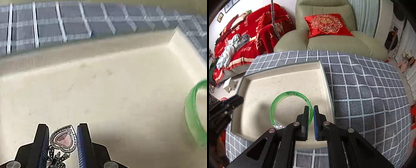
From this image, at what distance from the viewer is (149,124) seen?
0.20 m

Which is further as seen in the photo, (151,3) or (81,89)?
(151,3)

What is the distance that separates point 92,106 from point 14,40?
145 millimetres

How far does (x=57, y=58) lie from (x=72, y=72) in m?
0.02

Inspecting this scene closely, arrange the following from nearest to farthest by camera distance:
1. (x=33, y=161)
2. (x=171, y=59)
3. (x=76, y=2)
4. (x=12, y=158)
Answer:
(x=33, y=161)
(x=12, y=158)
(x=171, y=59)
(x=76, y=2)

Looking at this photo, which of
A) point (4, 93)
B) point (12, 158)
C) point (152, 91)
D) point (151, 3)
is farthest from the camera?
point (151, 3)

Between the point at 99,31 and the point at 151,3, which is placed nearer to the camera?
the point at 99,31

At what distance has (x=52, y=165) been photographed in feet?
0.36

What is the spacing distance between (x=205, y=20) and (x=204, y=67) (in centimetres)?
20.9

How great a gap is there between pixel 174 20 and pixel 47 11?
240 millimetres

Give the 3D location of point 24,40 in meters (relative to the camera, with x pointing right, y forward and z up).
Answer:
(-0.107, 0.242, 0.060)

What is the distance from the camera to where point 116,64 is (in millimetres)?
241

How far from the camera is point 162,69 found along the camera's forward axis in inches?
10.04

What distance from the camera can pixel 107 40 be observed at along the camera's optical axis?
0.753 feet

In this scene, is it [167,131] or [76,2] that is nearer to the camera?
[167,131]

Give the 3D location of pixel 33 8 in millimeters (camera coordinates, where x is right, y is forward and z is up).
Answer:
(-113, 285, 127)

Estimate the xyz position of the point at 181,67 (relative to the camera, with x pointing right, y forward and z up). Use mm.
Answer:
(117, 269, 24)

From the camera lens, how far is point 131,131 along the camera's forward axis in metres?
0.19

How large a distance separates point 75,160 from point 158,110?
0.356ft

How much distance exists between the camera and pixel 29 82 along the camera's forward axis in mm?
201

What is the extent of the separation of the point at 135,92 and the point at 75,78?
7.1 cm

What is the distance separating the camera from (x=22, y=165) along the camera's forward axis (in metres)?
0.07

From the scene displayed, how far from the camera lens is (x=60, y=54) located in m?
0.21
